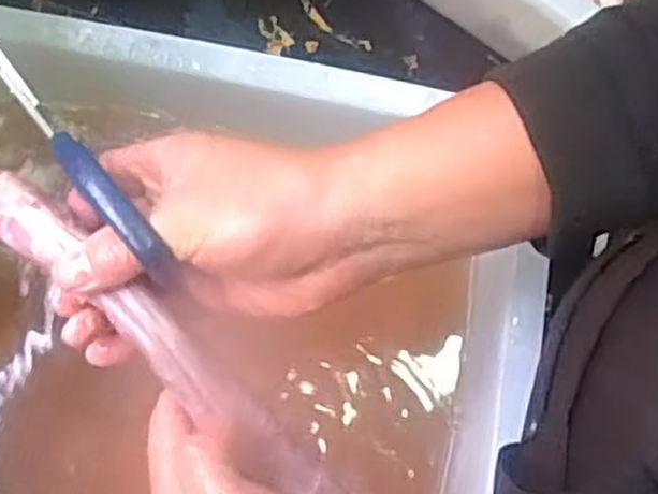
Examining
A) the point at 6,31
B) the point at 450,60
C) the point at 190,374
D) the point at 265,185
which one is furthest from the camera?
the point at 450,60

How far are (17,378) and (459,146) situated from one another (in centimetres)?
31.4

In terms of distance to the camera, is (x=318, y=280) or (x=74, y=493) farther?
(x=74, y=493)

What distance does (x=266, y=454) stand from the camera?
14.98 inches

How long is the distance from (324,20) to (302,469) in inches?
15.10

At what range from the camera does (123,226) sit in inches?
12.33

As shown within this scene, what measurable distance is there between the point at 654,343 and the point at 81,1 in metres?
0.504

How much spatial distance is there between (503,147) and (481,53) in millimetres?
351

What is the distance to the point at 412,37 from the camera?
0.648 metres

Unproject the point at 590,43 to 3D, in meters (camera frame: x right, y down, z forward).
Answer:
(0.101, -0.079, 0.326)

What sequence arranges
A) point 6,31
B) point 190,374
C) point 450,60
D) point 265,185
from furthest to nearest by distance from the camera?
1. point 450,60
2. point 6,31
3. point 190,374
4. point 265,185

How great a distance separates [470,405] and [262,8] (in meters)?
0.349

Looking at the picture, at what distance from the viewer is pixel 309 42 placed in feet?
2.122

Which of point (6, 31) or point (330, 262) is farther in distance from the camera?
point (6, 31)

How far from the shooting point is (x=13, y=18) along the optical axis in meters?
0.464

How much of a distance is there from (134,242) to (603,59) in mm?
191

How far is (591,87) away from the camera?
0.317m

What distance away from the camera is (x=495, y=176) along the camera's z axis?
31.8 centimetres

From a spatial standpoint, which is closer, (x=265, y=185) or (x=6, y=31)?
(x=265, y=185)

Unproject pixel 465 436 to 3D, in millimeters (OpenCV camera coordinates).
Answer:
(77, 107, 487)

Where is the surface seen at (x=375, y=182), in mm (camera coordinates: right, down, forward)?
(18, -25, 321)

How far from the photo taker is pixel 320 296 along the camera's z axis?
34.2cm

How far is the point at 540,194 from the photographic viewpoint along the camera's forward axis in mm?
324
